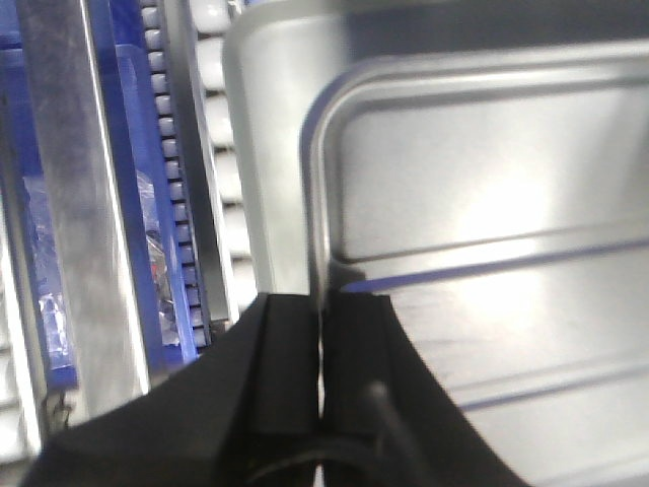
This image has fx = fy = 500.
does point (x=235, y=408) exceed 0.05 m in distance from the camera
Yes
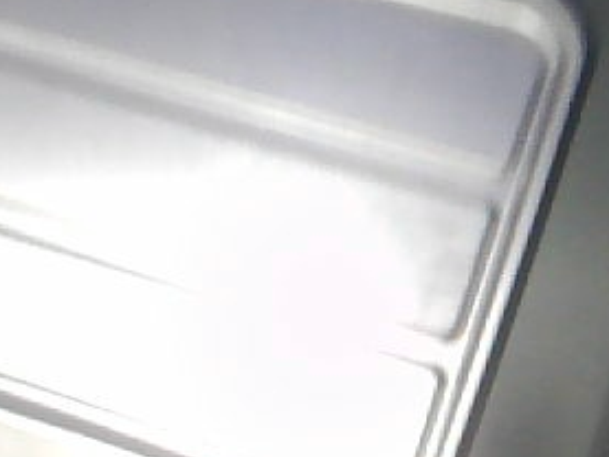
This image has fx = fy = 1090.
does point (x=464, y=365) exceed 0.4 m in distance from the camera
No
